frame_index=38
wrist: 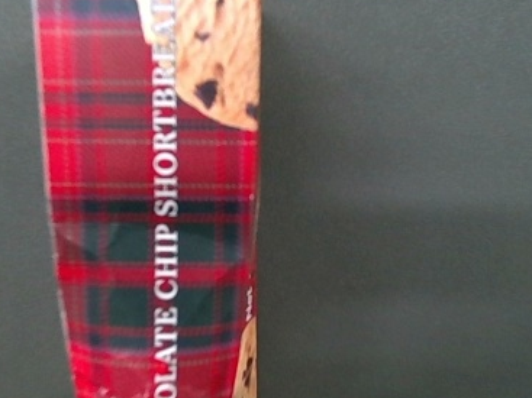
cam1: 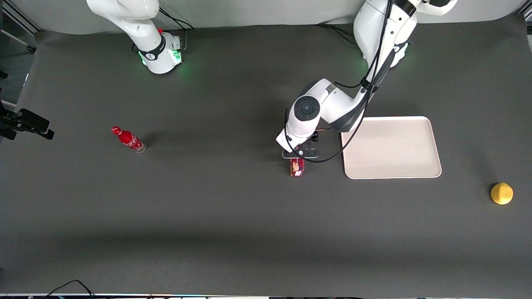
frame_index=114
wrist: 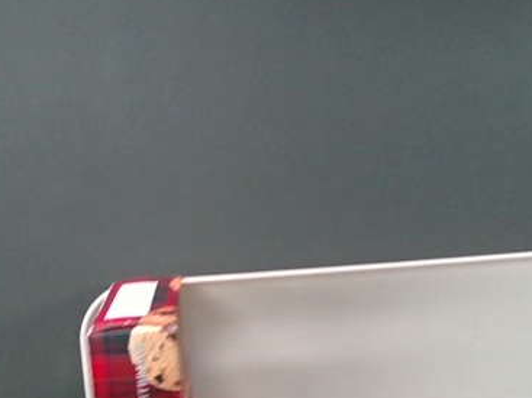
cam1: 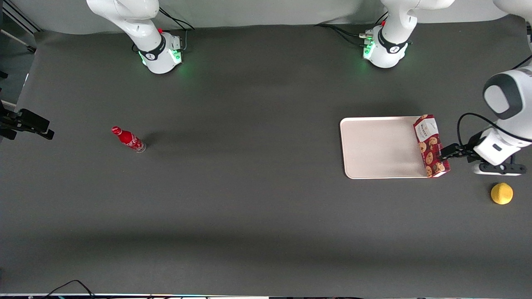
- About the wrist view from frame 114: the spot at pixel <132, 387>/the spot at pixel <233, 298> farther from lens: The spot at pixel <233, 298>
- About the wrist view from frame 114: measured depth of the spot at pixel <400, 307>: 33.2 centimeters
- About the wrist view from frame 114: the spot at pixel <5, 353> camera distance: 30.6 centimeters
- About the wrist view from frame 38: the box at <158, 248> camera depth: 10.5 centimeters
